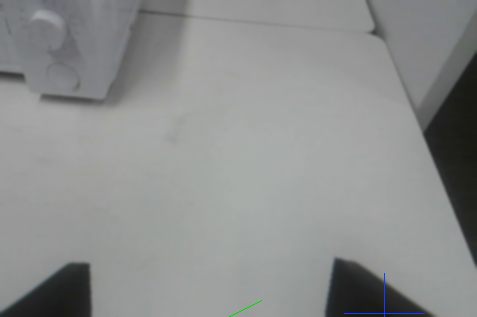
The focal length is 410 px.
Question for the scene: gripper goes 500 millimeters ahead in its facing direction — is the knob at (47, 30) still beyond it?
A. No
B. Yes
A
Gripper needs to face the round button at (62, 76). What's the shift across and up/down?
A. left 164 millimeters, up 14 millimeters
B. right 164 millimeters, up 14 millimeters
A
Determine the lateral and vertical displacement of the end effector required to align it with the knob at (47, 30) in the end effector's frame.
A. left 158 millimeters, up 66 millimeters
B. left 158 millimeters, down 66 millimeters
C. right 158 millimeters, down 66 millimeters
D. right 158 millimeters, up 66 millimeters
A
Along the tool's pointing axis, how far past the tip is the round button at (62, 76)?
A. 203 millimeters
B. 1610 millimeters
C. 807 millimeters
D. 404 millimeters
D
